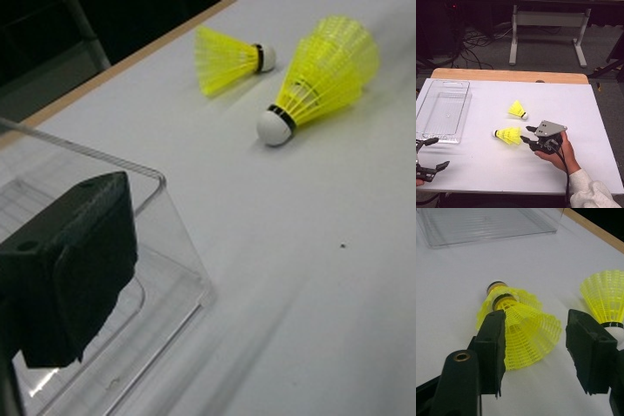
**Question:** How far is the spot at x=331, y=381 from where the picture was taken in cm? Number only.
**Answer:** 15.1

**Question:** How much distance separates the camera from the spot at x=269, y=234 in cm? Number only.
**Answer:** 22.3

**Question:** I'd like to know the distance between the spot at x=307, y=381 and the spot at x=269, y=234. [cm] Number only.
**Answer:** 9.0

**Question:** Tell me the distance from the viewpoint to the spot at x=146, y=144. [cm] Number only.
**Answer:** 35.2

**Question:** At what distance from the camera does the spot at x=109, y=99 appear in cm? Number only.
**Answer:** 45.8

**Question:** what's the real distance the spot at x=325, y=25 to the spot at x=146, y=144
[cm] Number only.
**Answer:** 18.2

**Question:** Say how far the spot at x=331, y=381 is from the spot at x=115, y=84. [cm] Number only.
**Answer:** 44.5

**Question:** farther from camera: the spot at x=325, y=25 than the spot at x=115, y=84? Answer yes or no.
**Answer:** No.

